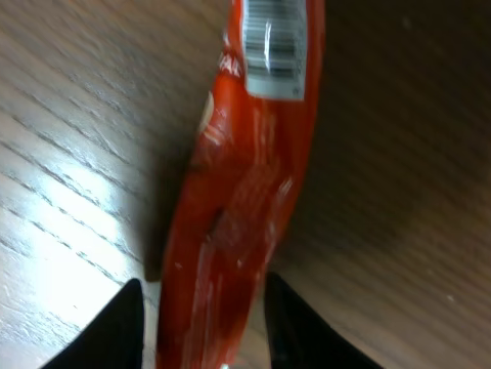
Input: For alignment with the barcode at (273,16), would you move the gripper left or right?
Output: Right
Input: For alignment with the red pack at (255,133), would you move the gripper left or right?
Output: Right
